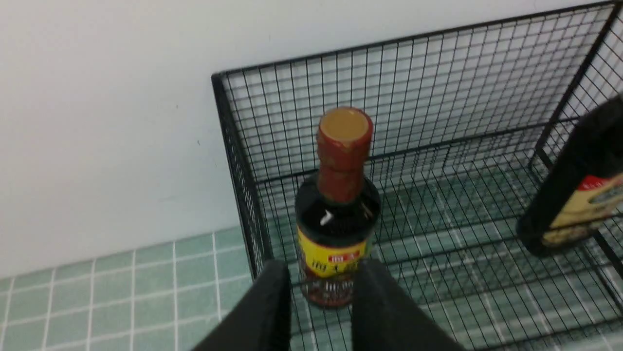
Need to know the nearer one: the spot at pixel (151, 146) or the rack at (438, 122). Pretty sure it's the spot at pixel (151, 146).
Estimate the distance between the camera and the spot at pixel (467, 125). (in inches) Depth: 19.5 inches.
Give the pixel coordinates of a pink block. I don't see a pink block.
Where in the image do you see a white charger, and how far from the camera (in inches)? The camera can't see the white charger from here.
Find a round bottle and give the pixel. (338, 204)
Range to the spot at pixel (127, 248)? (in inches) 20.8 inches.
